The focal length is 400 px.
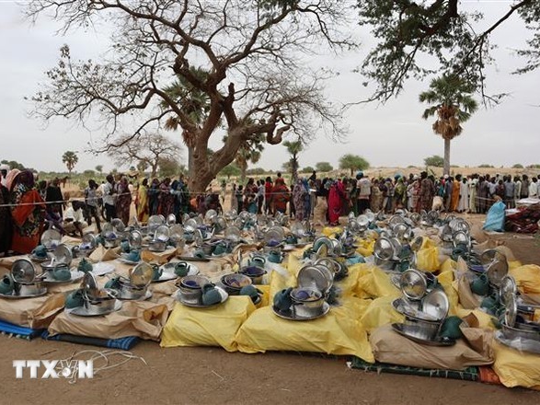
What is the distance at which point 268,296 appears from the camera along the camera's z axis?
442cm

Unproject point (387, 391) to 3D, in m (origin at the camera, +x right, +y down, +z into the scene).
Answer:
(0.89, 1.44, 3.03)

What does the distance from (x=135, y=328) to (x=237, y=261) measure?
2.44 meters

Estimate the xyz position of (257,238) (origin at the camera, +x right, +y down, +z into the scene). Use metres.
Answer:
(-0.25, 0.70, 7.68)

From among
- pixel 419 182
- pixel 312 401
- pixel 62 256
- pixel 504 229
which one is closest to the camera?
pixel 312 401

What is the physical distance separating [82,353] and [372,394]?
2.49m

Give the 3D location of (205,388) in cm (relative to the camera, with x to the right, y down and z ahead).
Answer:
(-50, 144, 309)

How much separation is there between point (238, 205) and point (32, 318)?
10.4m

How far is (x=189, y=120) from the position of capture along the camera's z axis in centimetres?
1418

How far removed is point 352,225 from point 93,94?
8.78m

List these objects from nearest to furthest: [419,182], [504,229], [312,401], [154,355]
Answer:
[312,401]
[154,355]
[504,229]
[419,182]

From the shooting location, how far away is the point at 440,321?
3.31 meters

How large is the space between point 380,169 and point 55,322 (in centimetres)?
4288

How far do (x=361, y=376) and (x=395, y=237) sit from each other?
11.8ft

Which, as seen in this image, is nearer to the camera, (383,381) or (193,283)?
(383,381)

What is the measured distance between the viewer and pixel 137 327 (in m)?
3.78

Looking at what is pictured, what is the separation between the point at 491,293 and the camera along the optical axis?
4.52 metres

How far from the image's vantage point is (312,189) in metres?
13.3

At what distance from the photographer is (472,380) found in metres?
3.13

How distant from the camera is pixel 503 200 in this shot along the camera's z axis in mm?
15243

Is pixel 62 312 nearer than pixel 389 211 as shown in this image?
Yes

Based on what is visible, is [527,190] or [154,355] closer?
[154,355]

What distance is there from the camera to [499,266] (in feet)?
15.1
